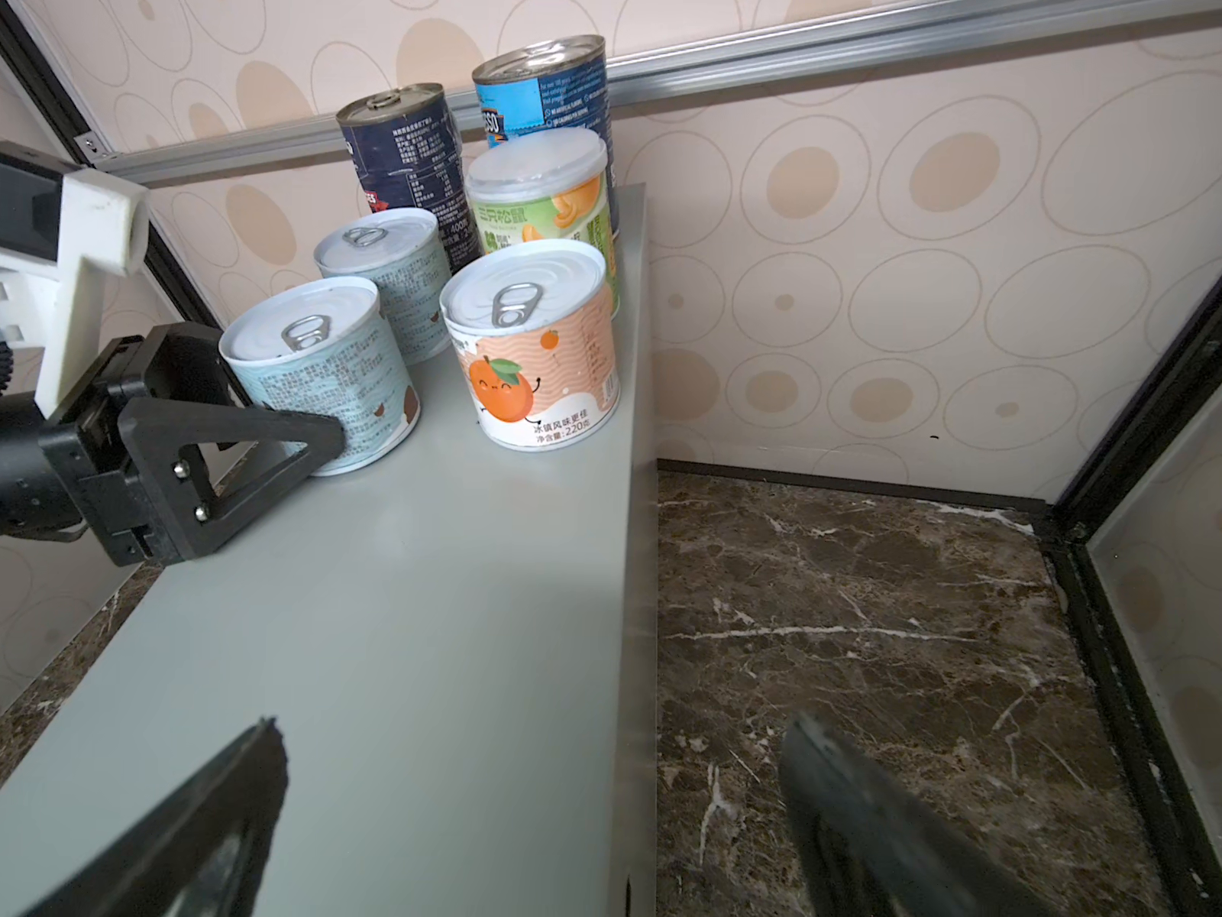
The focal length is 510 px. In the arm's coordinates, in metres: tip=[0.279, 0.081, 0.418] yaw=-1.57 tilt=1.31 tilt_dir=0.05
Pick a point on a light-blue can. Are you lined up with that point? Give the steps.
Light-blue can: pixel (309, 351)
Where the gripper would land if it went straight down: (574, 842)
Offset right in the image: about -0.095 m
Offset up in the image: about 0.154 m
Image right, in the arm's axes = (cos(yaw), sin(yaw)) = (cos(-1.57), sin(-1.57)) = (0.001, -1.000)
Image up, in the arm's axes = (-sin(yaw), cos(yaw)) = (1.000, 0.001)
Move = offset right * image right + offset up * image up = -0.095 * (0.001, -1.000) + 0.154 * (1.000, 0.001) = (0.154, 0.095) m
New position = tip + move = (0.279, 0.081) + (0.154, 0.095) = (0.433, 0.176) m
Length of the move = sqrt(0.154^2 + 0.095^2) = 0.181 m
Lined up (within 0.02 m)? 0.181 >= 0.02, so no
